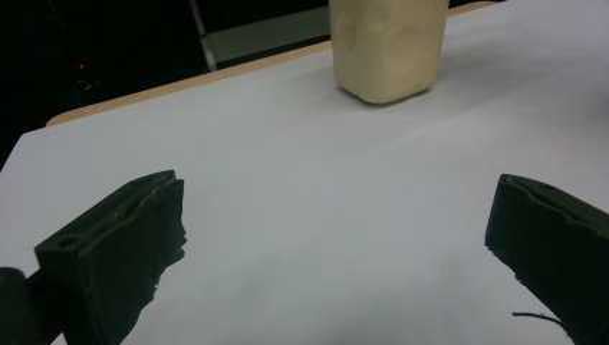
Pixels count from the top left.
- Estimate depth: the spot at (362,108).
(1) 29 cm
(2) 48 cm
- (1) 29 cm
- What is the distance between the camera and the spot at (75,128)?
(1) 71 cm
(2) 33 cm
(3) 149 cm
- (2) 33 cm
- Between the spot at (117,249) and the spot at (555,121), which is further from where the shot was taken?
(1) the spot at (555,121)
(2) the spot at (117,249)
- (1) the spot at (555,121)
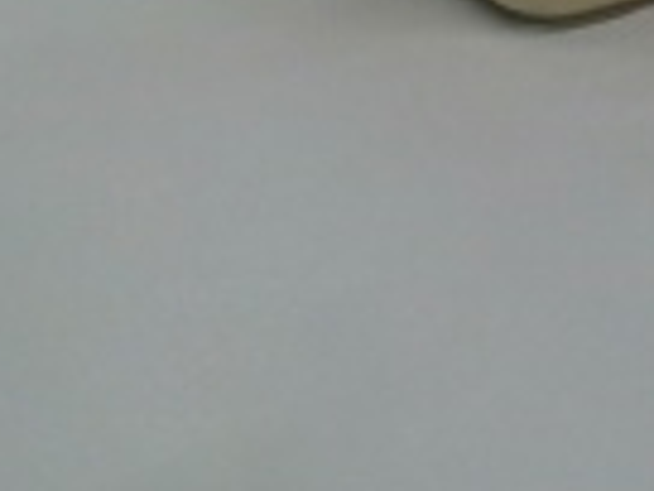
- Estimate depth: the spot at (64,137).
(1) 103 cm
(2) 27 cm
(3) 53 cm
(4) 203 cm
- (2) 27 cm
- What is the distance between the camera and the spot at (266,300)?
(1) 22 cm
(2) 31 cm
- (1) 22 cm
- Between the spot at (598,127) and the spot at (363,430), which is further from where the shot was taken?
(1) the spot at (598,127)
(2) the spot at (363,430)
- (1) the spot at (598,127)
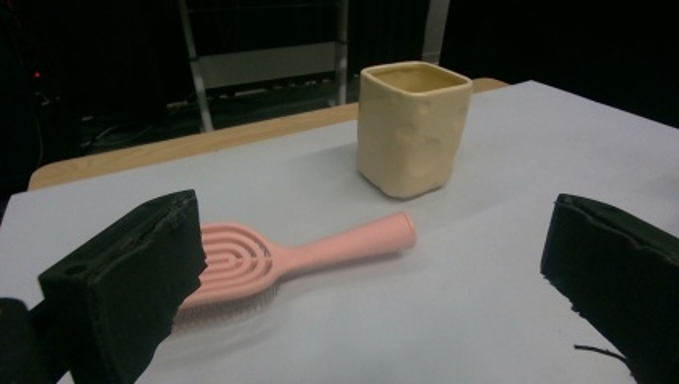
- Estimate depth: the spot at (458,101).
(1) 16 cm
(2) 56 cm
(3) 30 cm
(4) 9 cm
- (3) 30 cm
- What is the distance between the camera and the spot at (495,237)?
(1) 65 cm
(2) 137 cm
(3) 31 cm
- (3) 31 cm
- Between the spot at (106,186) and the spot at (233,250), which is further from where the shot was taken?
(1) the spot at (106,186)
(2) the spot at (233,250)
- (1) the spot at (106,186)
